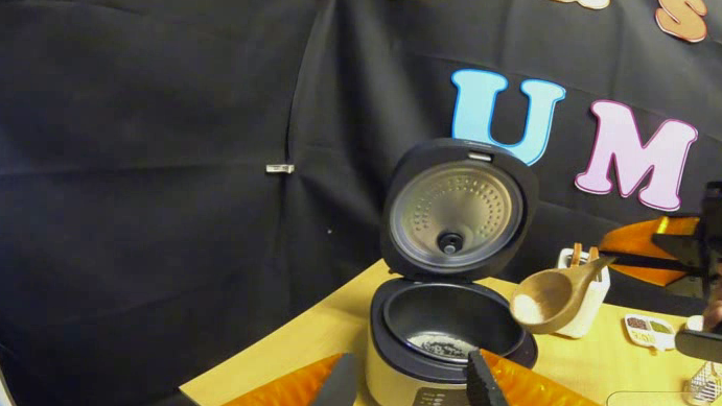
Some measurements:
<question>Tell me how far into the scene the spot at (599, 225) sits, measured from the camera.
A. 17.4 inches B. 55.8 inches C. 99.9 inches D. 31.1 inches</question>
<answer>D</answer>
<question>Let me check the distance from the spot at (485, 357) to the spot at (646, 208).
A. 37.6 inches B. 54.0 inches</question>
<answer>A</answer>
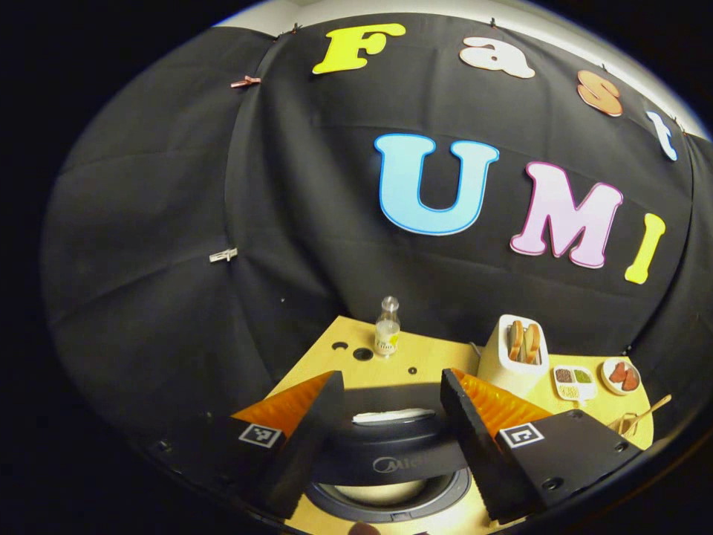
<question>Tell me how far into the scene the spot at (492, 256) sits, measured from the camera.
A. 57.1 inches B. 36.4 inches C. 89.7 inches D. 23.2 inches</question>
<answer>D</answer>
<question>Let me check the distance from the spot at (442, 166) to the spot at (378, 383).
A. 12.4 inches B. 25.5 inches</question>
<answer>B</answer>
